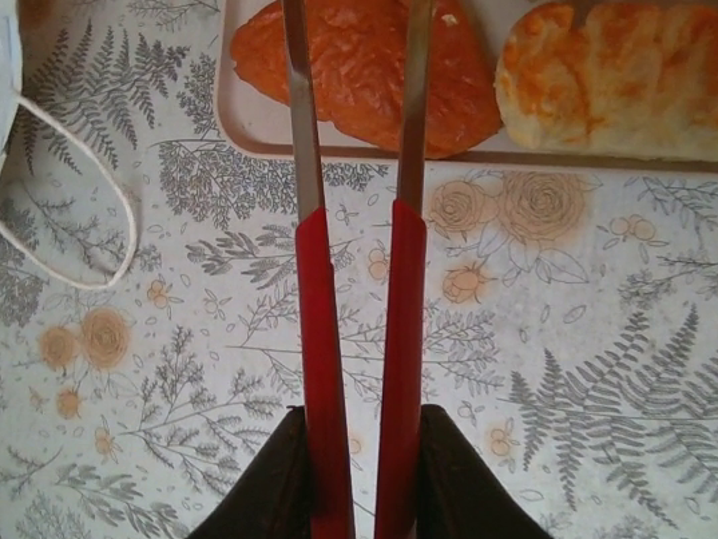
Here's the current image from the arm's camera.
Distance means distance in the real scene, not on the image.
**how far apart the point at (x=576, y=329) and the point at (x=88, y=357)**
Approx. 11.7 inches.

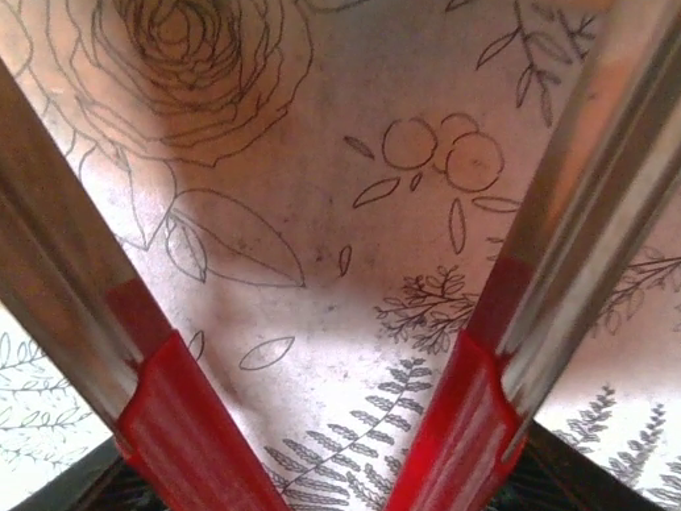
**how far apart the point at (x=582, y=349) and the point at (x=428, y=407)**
Approx. 1.2 inches.

